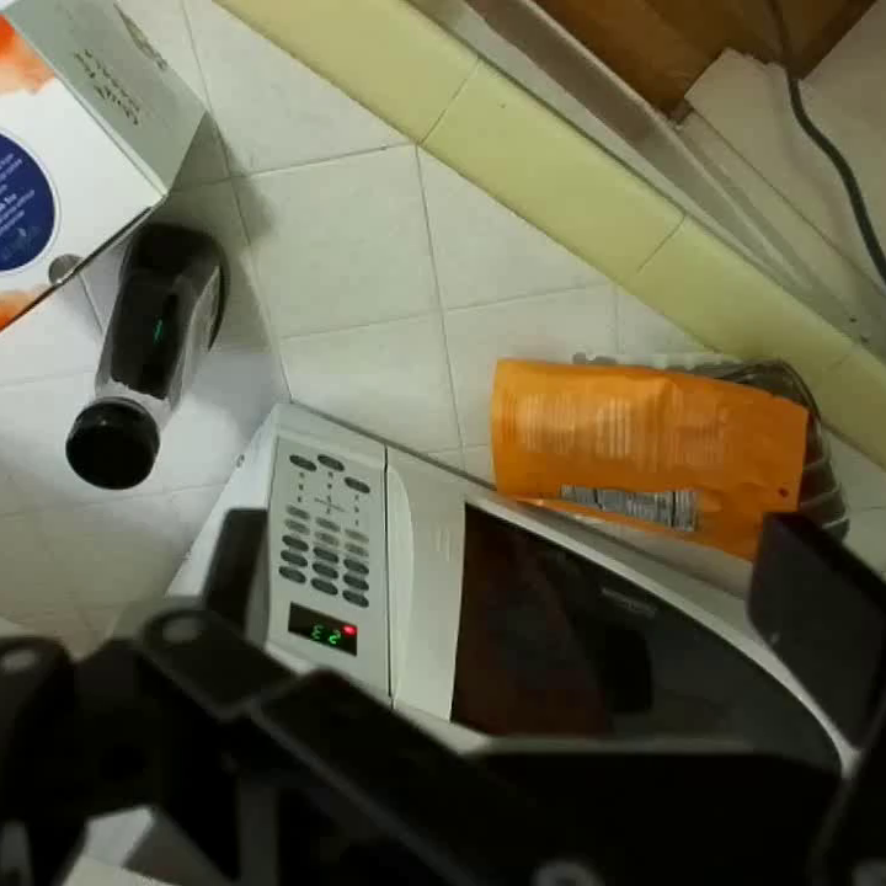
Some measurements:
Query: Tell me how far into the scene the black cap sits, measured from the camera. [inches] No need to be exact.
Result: approx. 16 inches
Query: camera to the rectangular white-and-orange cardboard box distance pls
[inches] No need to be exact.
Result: approx. 15 inches
